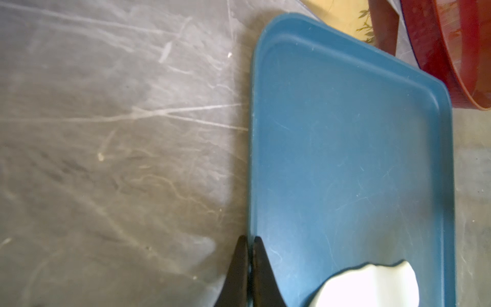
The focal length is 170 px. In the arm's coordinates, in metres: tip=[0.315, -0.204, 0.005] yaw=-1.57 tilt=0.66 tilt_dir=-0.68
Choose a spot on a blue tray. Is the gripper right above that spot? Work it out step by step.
Blue tray: at (345, 133)
Spot straight below the gripper: (246, 244)
Offset right in the image ≈ 0.085 m
Offset up in the image ≈ 0.062 m
Image right, in the arm's axes = (cos(yaw), sin(yaw)) = (cos(-1.57), sin(-1.57)) = (0.001, -1.000)
Image up, in the arm's axes = (-sin(yaw), cos(yaw)) = (1.000, 0.001)
Move = offset right × image right + offset up × image up = 0.085 × (0.001, -1.000) + 0.062 × (1.000, 0.001) = (0.062, -0.085) m
Goal = tip + move = (0.315, -0.204) + (0.062, -0.085) = (0.377, -0.289) m
Distance to move = √(0.062² + (-0.085)²) = 0.105 m
Lined up (within 0.02 m)? 0.105 ≥ 0.02, so no
